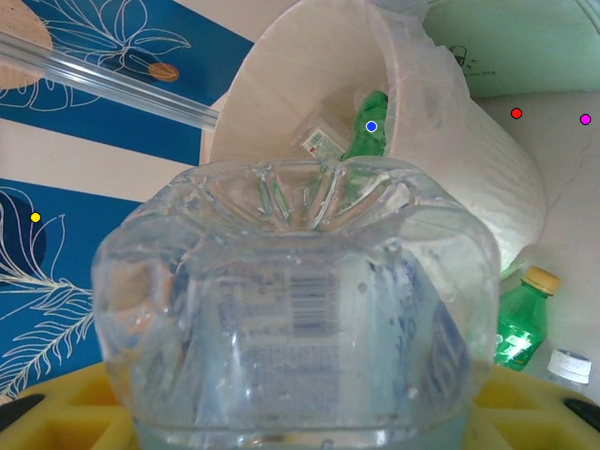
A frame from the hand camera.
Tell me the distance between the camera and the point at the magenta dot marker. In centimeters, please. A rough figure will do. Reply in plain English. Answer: Around 39 centimetres.
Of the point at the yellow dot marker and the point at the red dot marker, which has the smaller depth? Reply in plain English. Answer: The point at the red dot marker is closest.
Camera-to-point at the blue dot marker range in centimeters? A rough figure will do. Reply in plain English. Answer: It's about 27 centimetres away.
